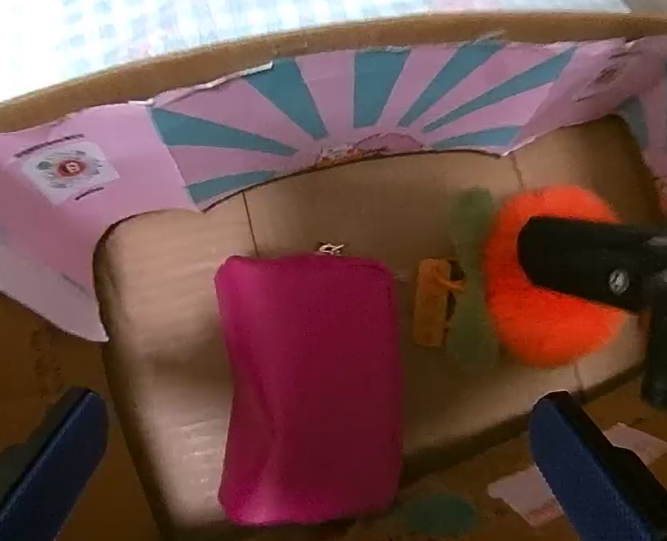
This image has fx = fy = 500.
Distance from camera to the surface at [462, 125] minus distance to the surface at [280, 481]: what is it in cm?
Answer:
5.0
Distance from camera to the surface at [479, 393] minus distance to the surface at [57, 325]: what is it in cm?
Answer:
5.7
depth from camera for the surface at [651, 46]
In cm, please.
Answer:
17.5
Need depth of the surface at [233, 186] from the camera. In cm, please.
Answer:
20.8
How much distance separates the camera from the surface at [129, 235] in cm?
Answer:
20.6
